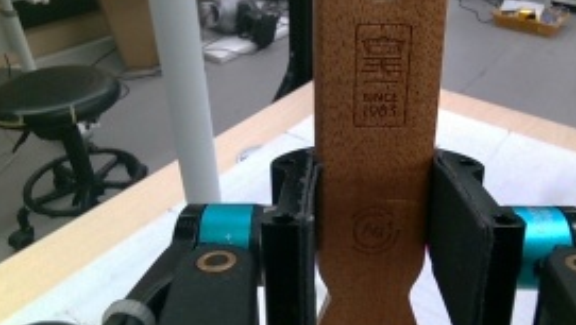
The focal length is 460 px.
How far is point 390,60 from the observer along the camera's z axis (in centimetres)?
8.8

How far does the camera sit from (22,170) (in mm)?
1720

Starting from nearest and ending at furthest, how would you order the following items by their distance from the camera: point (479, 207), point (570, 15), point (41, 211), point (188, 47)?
point (479, 207) < point (188, 47) < point (41, 211) < point (570, 15)

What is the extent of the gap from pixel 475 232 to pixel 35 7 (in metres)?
2.867

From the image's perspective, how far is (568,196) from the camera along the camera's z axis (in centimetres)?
51.7

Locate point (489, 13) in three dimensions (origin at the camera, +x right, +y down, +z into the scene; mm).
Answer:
(1427, -1052, 3143)

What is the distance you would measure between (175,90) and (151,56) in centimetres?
237.2

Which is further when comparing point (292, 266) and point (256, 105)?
point (256, 105)

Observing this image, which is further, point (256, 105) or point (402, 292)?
point (256, 105)

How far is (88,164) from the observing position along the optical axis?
1349mm

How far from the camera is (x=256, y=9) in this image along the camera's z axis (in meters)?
2.612

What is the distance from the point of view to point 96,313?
16.14 inches

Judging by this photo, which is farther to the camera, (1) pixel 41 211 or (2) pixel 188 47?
(1) pixel 41 211

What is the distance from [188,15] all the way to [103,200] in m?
1.354

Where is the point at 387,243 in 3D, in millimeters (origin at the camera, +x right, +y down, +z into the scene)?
(21, 17, 94)

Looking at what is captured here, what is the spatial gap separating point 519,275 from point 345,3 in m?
0.057

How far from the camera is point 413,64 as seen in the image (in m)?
0.089

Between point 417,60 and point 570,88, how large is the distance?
2539 millimetres

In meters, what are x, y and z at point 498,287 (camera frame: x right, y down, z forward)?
(0.033, 0.020, 0.070)

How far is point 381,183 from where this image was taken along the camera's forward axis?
0.093 m

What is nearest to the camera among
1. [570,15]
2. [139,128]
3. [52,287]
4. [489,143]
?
[52,287]

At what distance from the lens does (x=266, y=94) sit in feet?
7.150

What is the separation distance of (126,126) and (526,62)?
2082 mm
